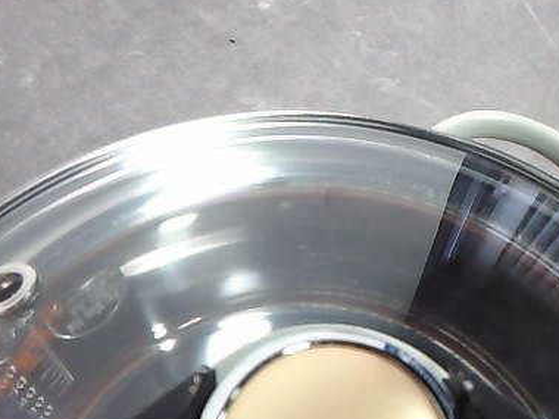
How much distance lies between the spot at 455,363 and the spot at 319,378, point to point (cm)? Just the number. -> 8.8
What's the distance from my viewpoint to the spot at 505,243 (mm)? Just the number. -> 178
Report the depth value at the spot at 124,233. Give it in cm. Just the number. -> 18.7
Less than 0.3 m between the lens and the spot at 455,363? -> Yes
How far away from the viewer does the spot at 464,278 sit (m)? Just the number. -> 0.182
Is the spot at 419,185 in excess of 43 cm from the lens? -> No
